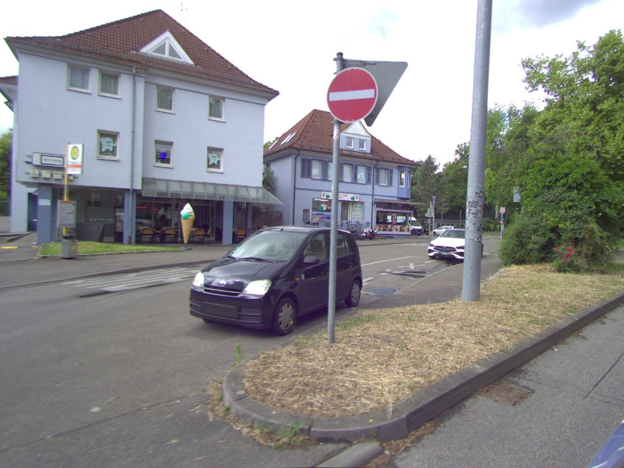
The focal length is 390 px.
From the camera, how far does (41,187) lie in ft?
59.8

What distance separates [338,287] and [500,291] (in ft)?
11.3

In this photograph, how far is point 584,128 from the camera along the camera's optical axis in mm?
18295

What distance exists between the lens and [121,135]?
19.4 metres

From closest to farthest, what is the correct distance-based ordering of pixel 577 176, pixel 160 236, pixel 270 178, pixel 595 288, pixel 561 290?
pixel 561 290 < pixel 595 288 < pixel 577 176 < pixel 160 236 < pixel 270 178

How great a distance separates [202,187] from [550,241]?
56.3 feet

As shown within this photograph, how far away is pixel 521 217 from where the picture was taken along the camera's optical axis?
13.5 metres

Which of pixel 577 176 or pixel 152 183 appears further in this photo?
pixel 152 183

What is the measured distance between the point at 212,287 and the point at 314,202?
1291 inches

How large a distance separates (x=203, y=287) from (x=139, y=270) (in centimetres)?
742

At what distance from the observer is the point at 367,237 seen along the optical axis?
32658 millimetres

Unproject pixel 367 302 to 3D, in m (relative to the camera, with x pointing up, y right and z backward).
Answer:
(-6.23, 5.27, -36.68)

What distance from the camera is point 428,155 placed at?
6838 centimetres

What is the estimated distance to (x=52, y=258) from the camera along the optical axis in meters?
12.2

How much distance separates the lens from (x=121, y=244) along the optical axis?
17.0 meters

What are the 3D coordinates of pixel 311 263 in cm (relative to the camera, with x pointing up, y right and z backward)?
(-41, 0, -570)

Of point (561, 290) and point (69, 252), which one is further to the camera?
point (69, 252)

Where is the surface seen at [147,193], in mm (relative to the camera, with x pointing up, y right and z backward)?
(2005, -8372, -19940)

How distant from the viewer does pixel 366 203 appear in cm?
3619

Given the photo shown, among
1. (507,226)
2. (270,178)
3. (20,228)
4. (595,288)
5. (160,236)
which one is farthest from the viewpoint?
(270,178)

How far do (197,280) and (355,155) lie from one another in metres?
30.5

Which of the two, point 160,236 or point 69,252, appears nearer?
point 69,252

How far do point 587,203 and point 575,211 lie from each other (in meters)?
0.49
